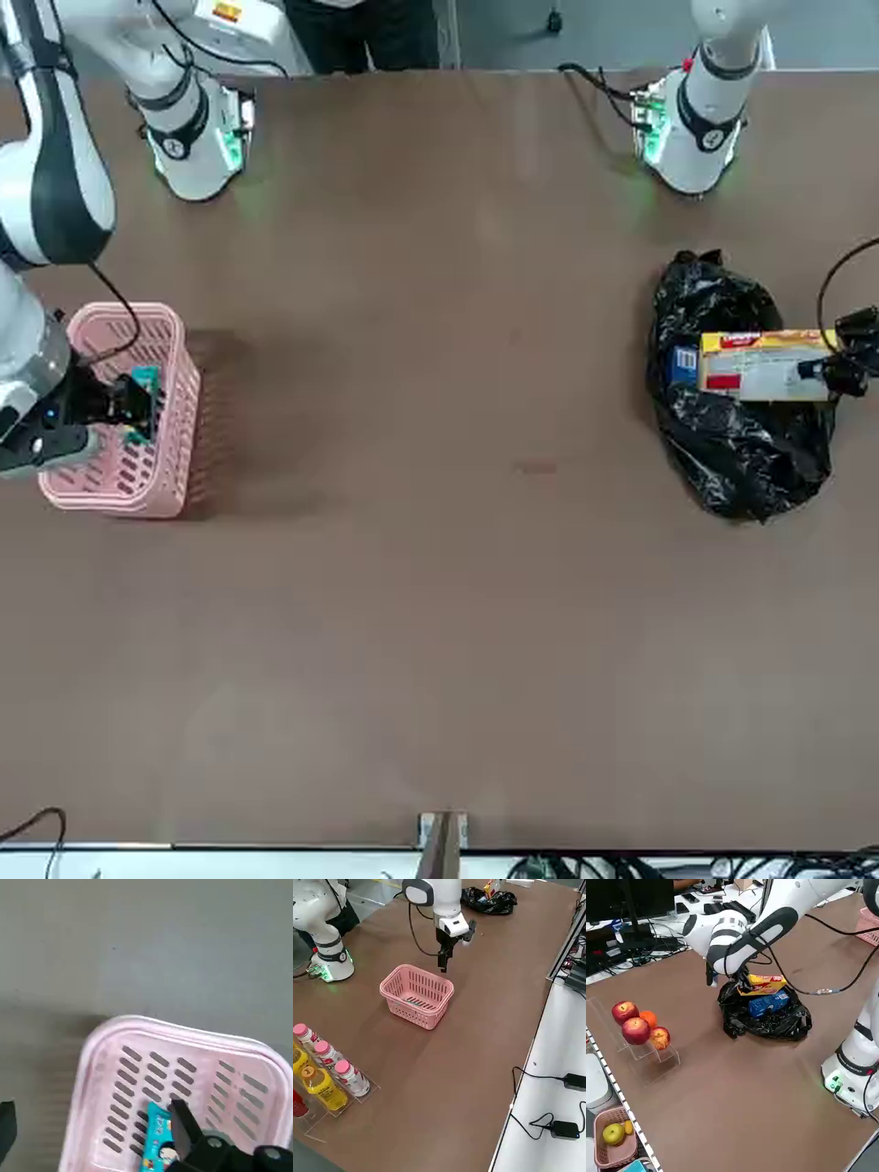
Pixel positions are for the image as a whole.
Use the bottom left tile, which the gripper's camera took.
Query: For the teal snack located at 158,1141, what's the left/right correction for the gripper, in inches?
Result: right: 2.9
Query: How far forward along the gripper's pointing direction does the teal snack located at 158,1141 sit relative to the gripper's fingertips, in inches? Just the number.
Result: 7.4
